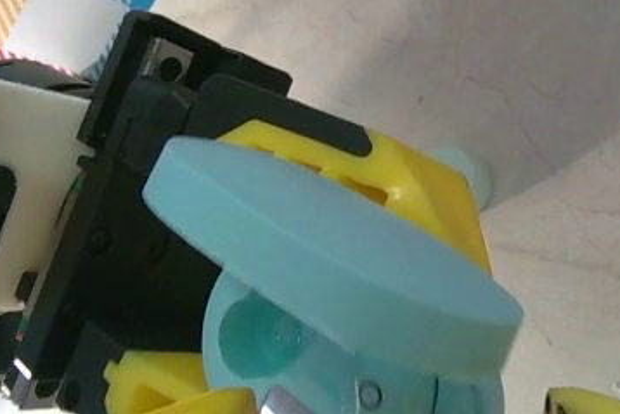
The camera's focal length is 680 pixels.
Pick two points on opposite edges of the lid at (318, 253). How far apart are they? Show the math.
Actual size: about 5.3 cm
Edges: (156, 164), (506, 356)
Apparent size = sqrt((506 - 156)^2 + (356 - 164)^2) = 399 px
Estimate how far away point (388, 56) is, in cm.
43.5
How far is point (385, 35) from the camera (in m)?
0.44
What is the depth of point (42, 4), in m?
0.63
